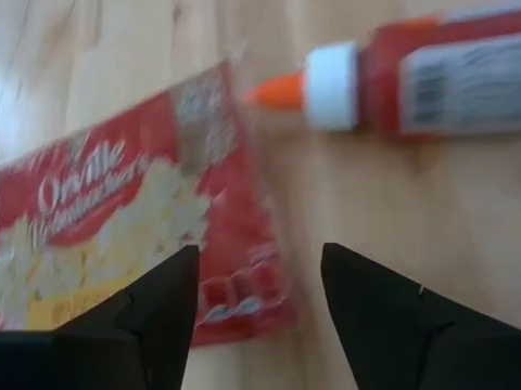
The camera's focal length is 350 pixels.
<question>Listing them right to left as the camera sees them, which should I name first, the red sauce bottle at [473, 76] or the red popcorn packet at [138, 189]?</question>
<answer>the red sauce bottle</answer>
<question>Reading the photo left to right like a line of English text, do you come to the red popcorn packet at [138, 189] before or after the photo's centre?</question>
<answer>before</answer>
